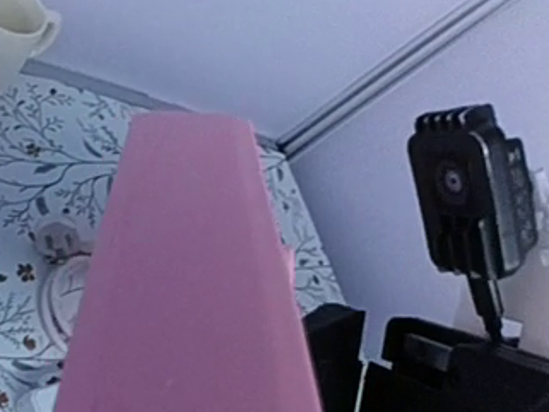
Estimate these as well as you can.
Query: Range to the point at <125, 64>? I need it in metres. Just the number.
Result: 0.663
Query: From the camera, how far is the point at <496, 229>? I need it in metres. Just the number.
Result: 0.174
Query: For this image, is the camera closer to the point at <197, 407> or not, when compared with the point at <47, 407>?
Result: Yes
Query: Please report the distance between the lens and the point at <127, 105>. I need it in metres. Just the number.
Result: 0.661
